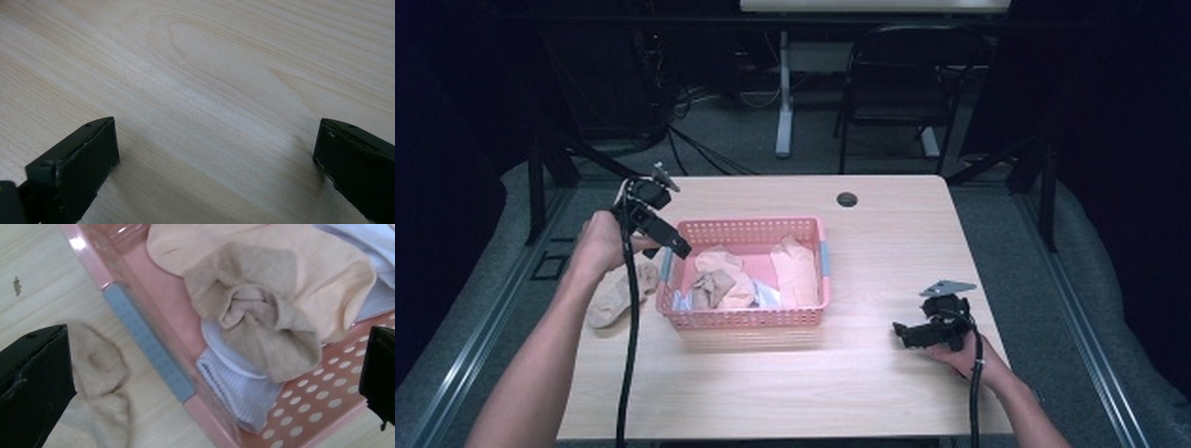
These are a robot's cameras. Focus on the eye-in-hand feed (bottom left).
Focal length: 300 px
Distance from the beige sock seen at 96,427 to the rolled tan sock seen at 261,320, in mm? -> The straight-line distance between the rolled tan sock seen at 261,320 and the beige sock seen at 96,427 is 168 millimetres.
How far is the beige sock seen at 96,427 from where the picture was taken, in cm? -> Relative to the camera, the beige sock seen at 96,427 sits at a depth of 25.8 centimetres.
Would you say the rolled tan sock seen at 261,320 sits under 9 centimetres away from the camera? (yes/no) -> No
